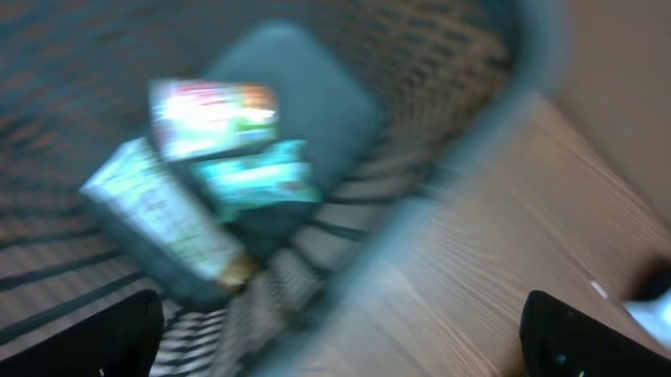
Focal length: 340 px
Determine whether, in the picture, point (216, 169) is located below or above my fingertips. above
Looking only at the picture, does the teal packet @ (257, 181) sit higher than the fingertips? yes
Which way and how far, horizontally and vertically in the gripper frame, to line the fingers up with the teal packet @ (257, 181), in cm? left 9.5 centimeters, down 9.6 centimeters
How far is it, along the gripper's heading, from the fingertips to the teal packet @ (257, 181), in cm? 29.4 centimeters
